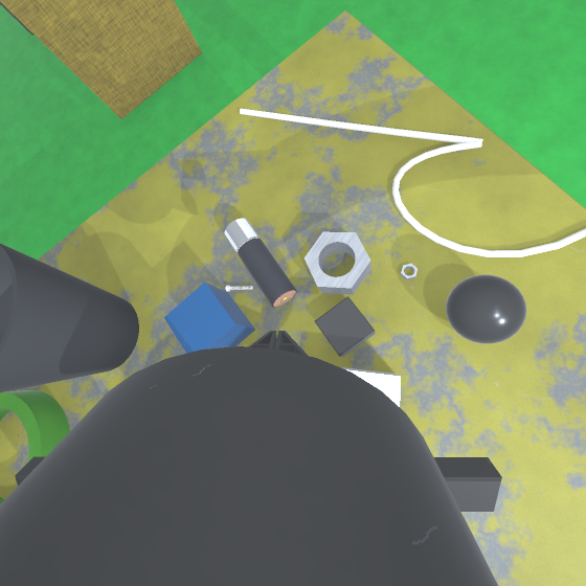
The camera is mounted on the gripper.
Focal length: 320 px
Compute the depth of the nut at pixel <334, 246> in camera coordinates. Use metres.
~0.220 m.
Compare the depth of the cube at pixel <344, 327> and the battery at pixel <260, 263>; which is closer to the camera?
The cube.
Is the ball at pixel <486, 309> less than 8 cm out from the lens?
No.
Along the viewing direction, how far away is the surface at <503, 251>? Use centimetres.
~20.1 cm.
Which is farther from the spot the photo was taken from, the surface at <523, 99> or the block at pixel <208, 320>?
The surface at <523, 99>.
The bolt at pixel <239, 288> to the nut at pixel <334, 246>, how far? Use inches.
~3.1 in.
